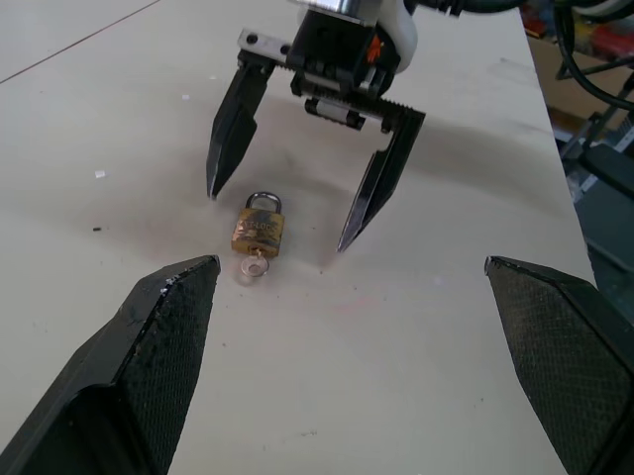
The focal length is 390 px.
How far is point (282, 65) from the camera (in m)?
0.195
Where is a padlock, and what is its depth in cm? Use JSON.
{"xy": [261, 227], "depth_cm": 19.2}
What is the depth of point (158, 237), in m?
0.183
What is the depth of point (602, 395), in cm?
6.1
